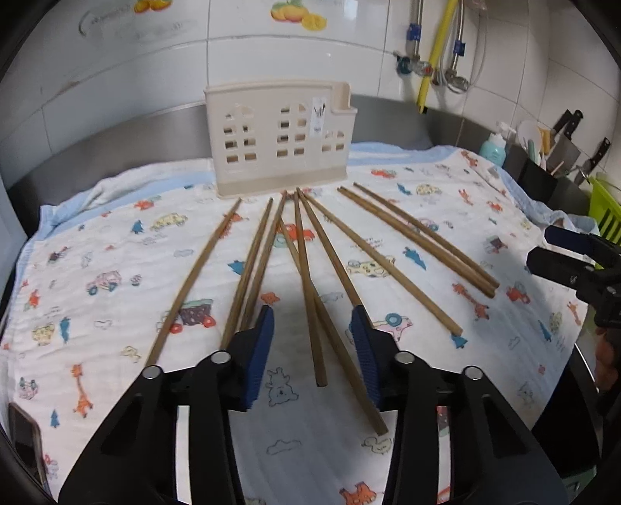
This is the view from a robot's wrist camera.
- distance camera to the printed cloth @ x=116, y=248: 212 mm
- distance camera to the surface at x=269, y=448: 109 mm
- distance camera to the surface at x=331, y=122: 273 mm
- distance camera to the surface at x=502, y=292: 208 mm
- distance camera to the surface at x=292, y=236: 249 mm
